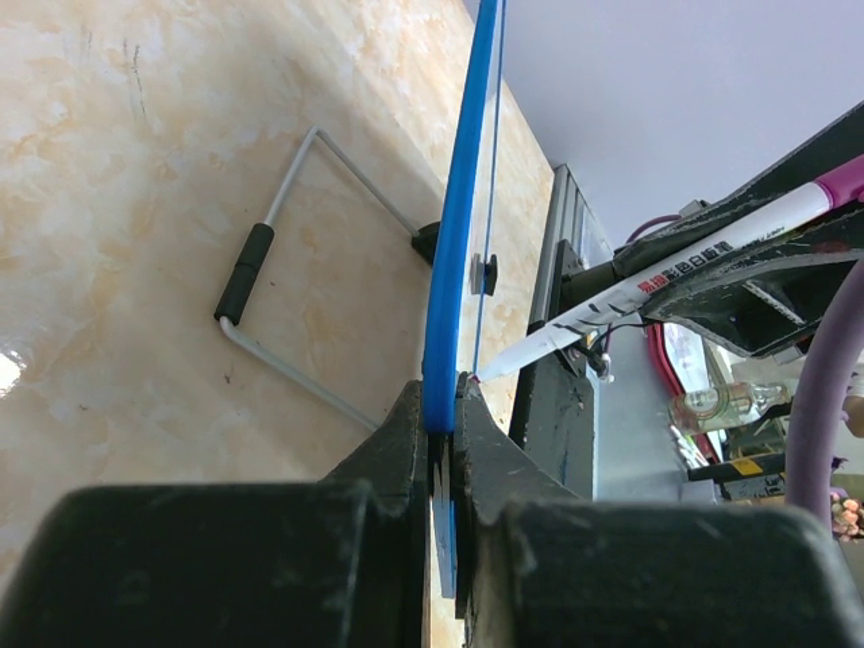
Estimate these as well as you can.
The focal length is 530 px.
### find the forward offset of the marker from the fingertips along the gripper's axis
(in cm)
Approx. 5.2 cm

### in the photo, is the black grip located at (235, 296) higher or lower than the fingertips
Higher

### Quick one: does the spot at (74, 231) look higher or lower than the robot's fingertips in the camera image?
Higher

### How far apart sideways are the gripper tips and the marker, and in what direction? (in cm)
11.9 cm to the right

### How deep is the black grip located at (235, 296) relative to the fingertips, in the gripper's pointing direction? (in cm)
Approx. 7.1 cm

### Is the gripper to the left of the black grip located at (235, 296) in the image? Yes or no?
No

